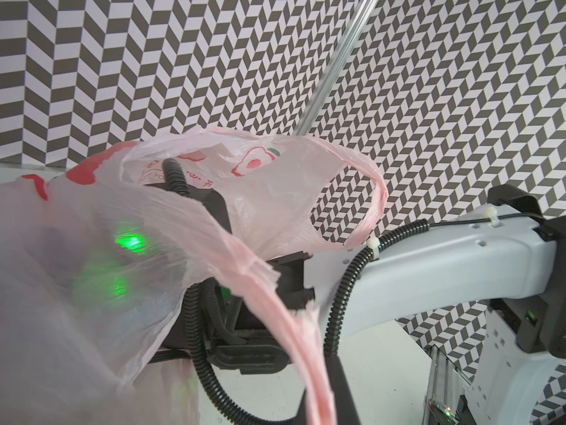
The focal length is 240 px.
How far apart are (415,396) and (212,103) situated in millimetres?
732

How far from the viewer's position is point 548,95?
1.498 ft

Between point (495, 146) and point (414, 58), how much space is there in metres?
0.29

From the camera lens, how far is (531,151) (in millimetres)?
477

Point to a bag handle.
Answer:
[278, 305]

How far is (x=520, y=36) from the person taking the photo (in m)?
0.48

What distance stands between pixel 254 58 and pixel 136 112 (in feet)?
0.88

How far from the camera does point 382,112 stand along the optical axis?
0.66 metres

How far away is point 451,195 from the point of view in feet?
1.89

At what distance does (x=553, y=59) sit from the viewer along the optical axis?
1.478ft

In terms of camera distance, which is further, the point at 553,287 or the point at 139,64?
the point at 139,64

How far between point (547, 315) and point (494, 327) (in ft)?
0.28

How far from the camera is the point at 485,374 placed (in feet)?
0.83

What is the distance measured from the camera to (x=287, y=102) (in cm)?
70.6

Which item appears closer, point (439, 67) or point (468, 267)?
point (468, 267)

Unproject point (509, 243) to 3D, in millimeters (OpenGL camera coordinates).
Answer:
(161, -20, -147)

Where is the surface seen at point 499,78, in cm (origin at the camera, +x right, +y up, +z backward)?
(50.4, 29.3, -50.6)

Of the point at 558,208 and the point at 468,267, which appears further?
the point at 558,208
